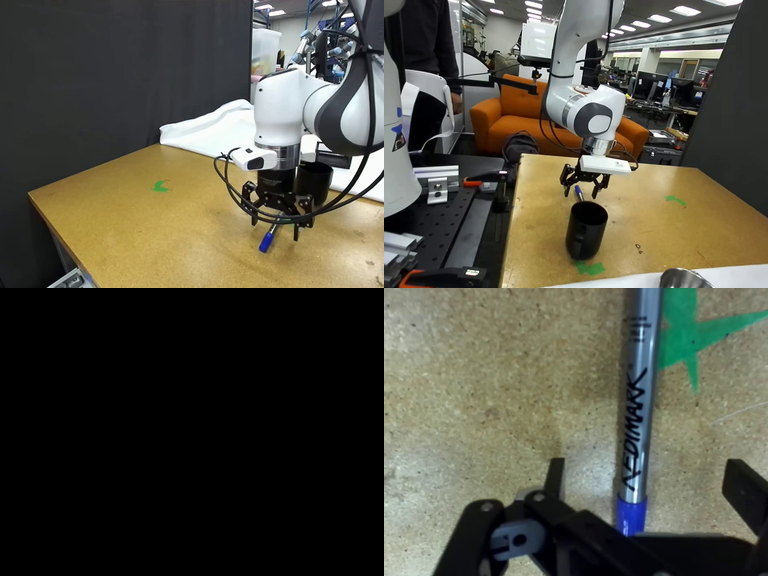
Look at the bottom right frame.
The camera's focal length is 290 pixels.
the surface at (446, 436) to the blue marker at pixel (638, 420) straight line: 10.2 centimeters
deeper of the surface at (728, 355) and the surface at (656, 464): the surface at (656, 464)
estimated 3D distance, the surface at (728, 355) to the surface at (434, 531): 19.6 centimeters
the blue marker at pixel (638, 420) range from camera: 14.9 centimeters
the surface at (446, 436) depth value: 16.1 centimeters
camera range to the surface at (591, 338): 14.2 centimeters
the surface at (573, 471) depth (from camera): 17.0 centimeters
the surface at (434, 531) range from camera: 18.5 centimeters
